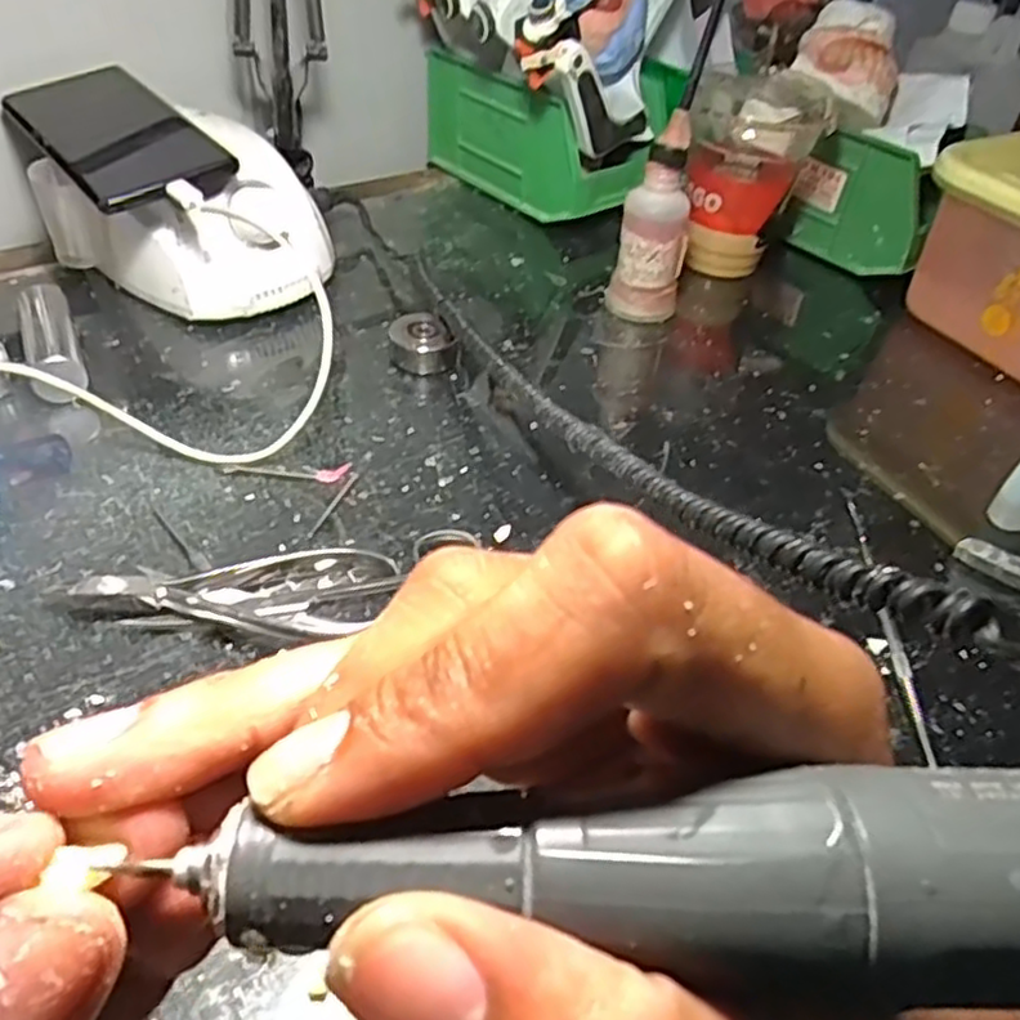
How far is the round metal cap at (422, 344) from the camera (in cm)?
46.2
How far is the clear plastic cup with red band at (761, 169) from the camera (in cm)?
55.6
